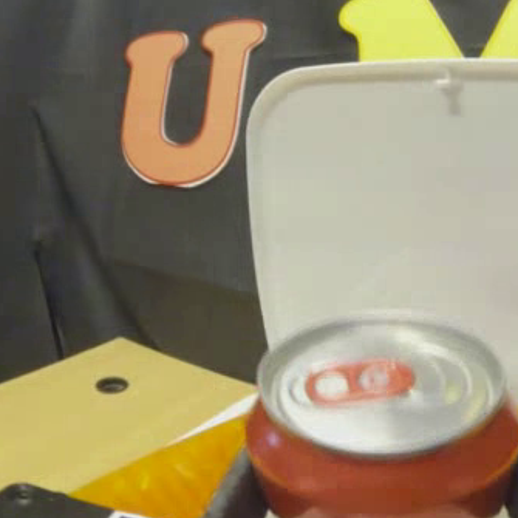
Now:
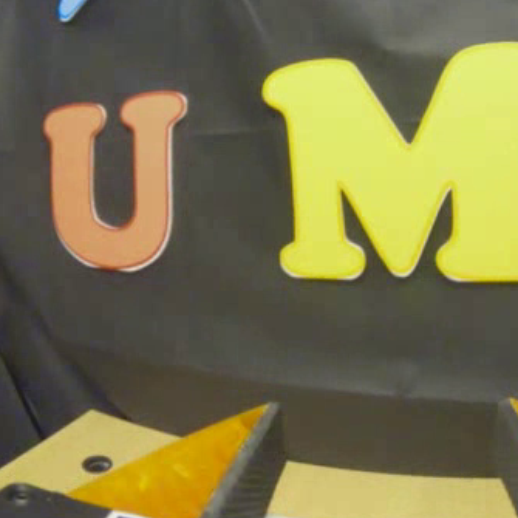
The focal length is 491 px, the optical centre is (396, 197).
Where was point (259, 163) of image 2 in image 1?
hidden
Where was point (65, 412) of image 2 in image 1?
[92, 335]
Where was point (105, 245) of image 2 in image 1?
[168, 161]
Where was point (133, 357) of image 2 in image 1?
[174, 279]
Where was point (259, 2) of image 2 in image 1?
out of view
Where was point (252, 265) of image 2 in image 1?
hidden
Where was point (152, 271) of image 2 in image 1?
[208, 188]
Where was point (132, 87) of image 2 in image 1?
[215, 17]
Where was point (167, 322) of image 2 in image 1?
[215, 241]
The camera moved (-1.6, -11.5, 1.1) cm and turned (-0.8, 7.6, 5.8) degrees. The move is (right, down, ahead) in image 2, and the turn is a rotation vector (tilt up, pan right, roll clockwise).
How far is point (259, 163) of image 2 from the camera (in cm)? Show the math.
Match in image 1: hidden, so can't triangulate
Estimated depth ≈ 60.5 cm
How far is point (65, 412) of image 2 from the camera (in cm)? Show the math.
Match in image 1: (92, 335)
Lens distortion: too large to triangulate
Estimated depth ≈ 78.6 cm
